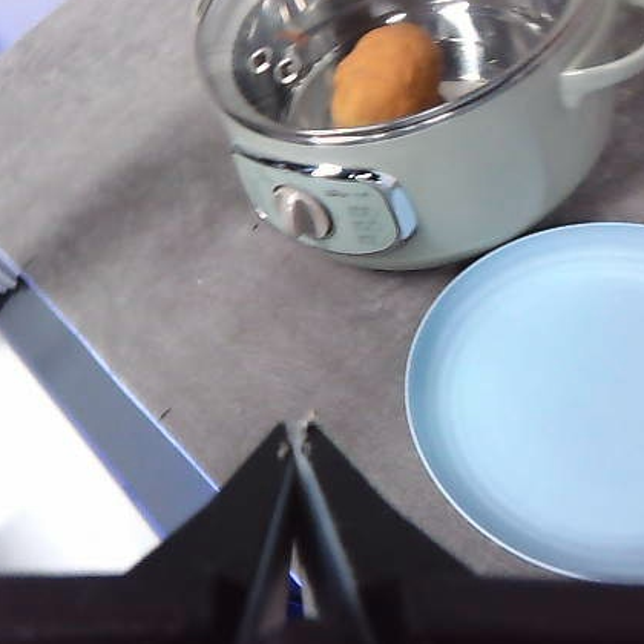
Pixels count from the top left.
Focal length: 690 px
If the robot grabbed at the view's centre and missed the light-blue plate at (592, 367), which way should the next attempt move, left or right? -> right
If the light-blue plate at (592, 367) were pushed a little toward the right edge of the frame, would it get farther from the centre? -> yes
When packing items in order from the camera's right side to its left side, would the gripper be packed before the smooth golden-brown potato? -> no
